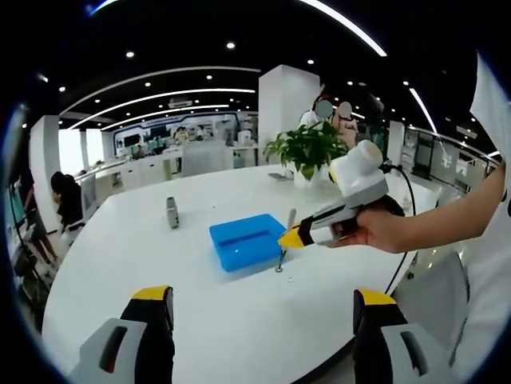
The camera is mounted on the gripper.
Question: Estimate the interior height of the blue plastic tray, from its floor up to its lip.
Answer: about 4.8cm

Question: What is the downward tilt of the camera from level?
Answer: about 21°

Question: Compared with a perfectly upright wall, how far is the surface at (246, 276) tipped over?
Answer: about 90°

